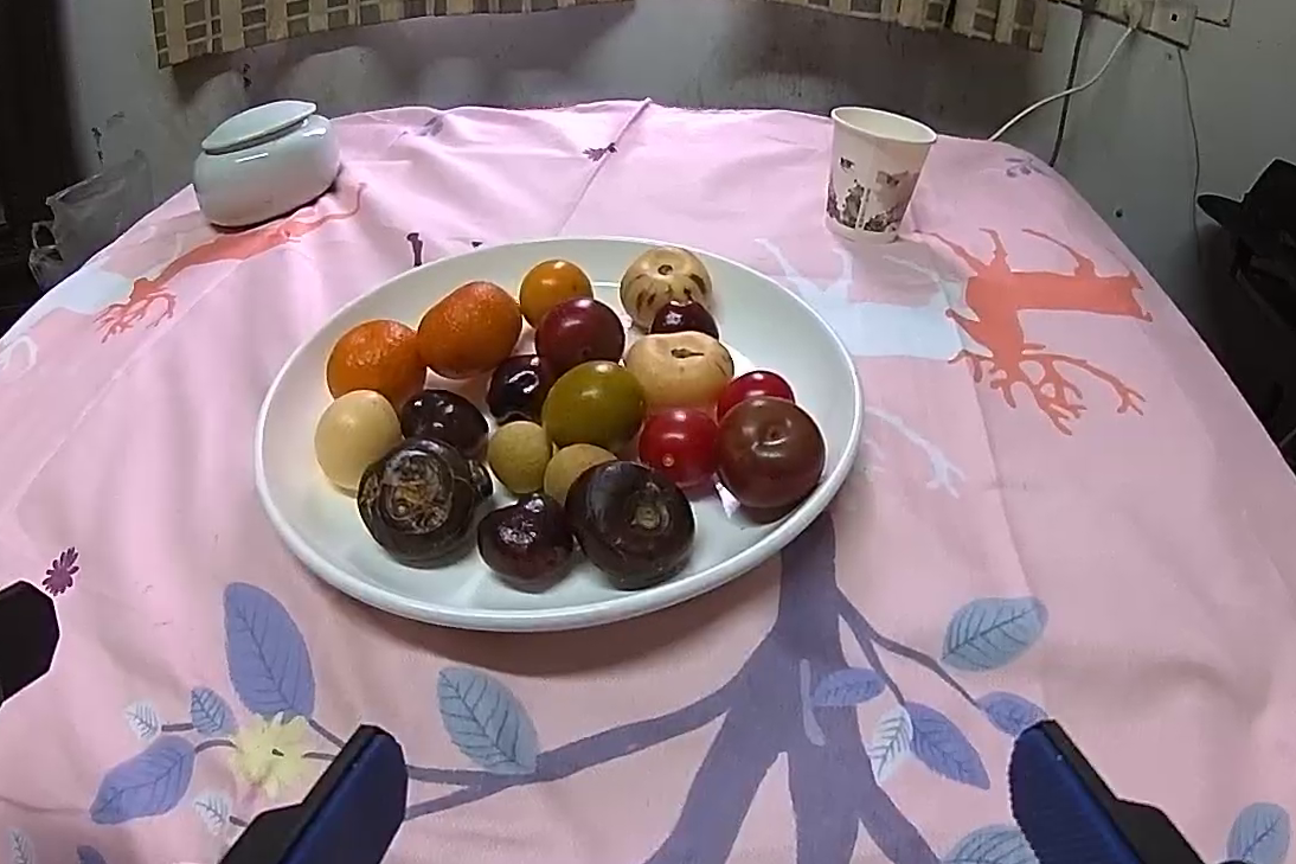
[request] What width must the gripper clear to close on the dark purple fruit at (527, 544)?
1. 0.2 inches
2. 0.6 inches
3. 0.3 inches
4. 1.2 inches
[reply] 4.
[request] what depth is the dark red tomato at (678, 442) at
1. 18.2 inches
2. 6.2 inches
3. 10.6 inches
[reply] 3.
[request] I'm wondering how far the plate at (770, 330) is from the dark wrinkled fruit at (633, 523).
1. 3.5 inches
2. 6.0 inches
3. 10.2 inches
4. 2.1 inches
[reply] 2.
[request] Which lies at a shorter distance from the camera: the dark wrinkled fruit at (633, 523) or the plate at (770, 330)?
1. the dark wrinkled fruit
2. the plate
[reply] 1.
[request] From the camera, how far is the dark purple fruit at (527, 544)?
1. 4.1 inches
2. 6.2 inches
3. 9.4 inches
[reply] 3.
